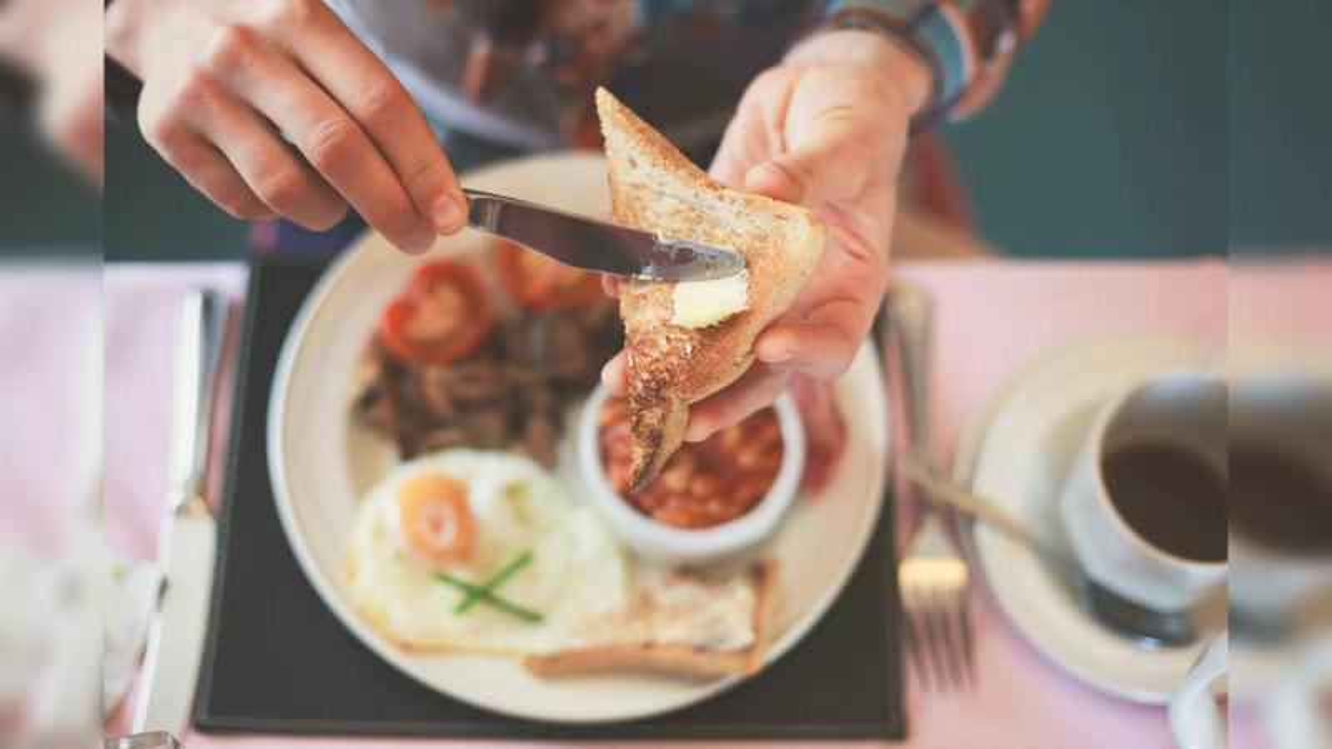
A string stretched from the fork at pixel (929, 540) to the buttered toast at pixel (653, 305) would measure 232mm.
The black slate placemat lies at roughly 635mm from the camera.
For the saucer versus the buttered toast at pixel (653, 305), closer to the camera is the buttered toast.
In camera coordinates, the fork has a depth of 649mm.
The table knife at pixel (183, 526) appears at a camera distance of 648mm.
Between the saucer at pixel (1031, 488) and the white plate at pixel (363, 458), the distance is 308mm.
